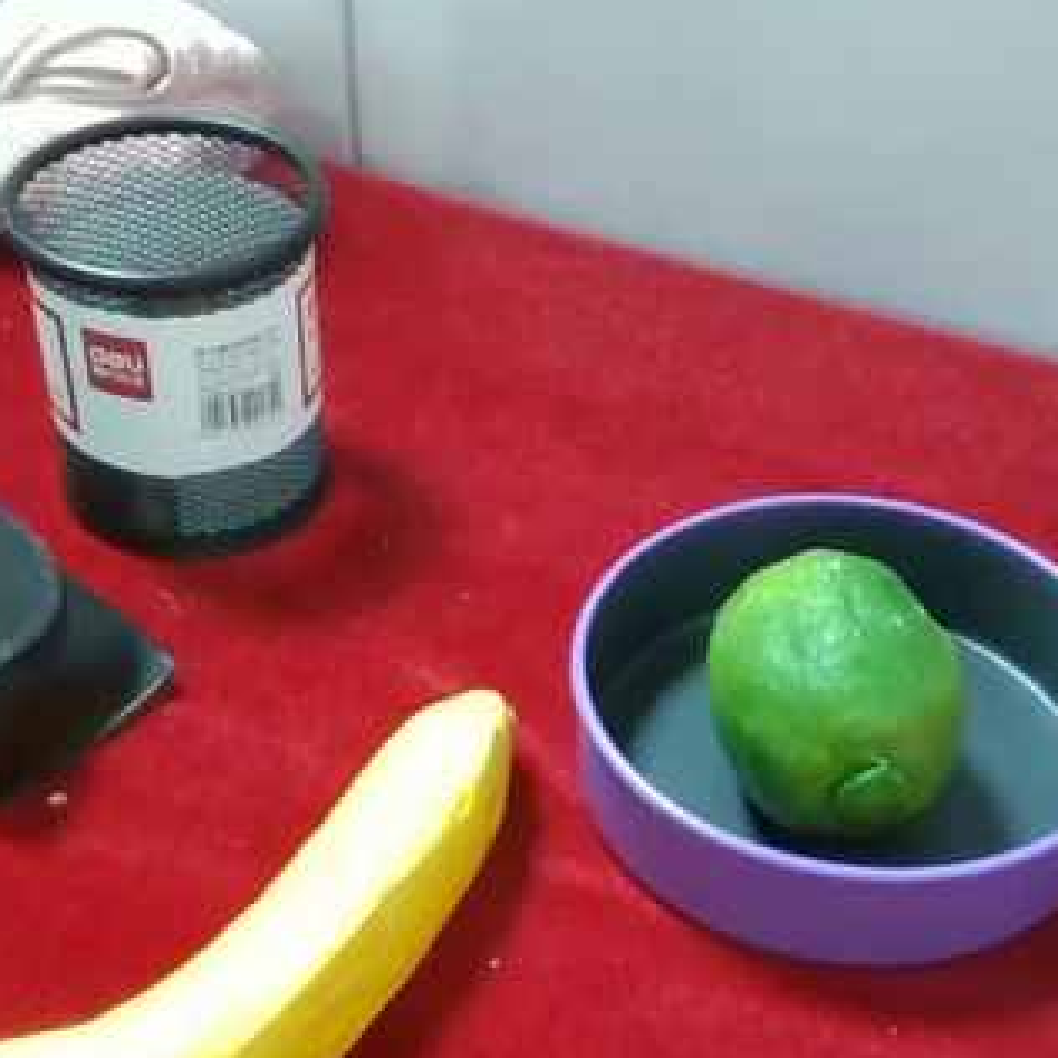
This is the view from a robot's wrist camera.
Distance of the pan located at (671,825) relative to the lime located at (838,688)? 5.1 centimeters
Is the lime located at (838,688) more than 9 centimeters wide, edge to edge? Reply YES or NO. NO
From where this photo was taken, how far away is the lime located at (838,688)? 48.5 centimeters
